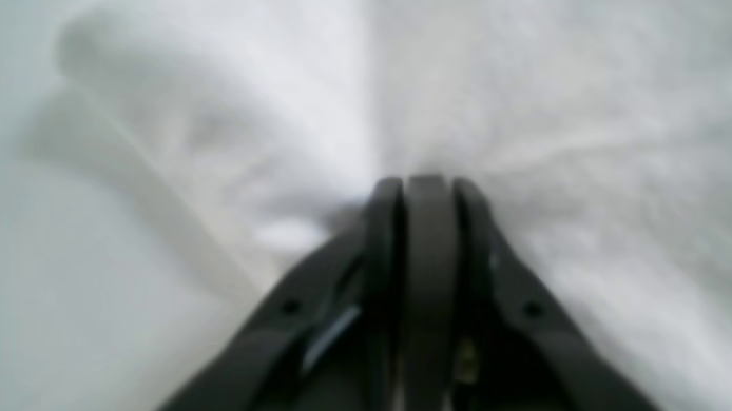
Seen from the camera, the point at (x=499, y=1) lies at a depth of 13cm.
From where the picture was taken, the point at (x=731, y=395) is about 11cm away.
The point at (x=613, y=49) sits 13cm from the camera.
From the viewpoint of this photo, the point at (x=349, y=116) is 13cm away.
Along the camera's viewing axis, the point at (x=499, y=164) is 13cm out.
